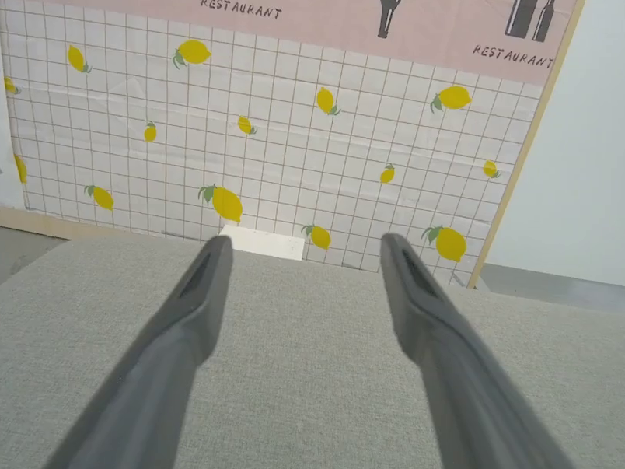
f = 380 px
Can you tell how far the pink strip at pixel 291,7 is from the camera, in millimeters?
776 mm
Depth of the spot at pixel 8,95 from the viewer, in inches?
34.3 in
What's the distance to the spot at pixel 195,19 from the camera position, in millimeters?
787 mm
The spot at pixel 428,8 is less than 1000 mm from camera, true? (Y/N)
Y
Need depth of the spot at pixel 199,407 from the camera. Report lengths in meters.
0.271 m
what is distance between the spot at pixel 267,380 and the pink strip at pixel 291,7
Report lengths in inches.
30.0 in
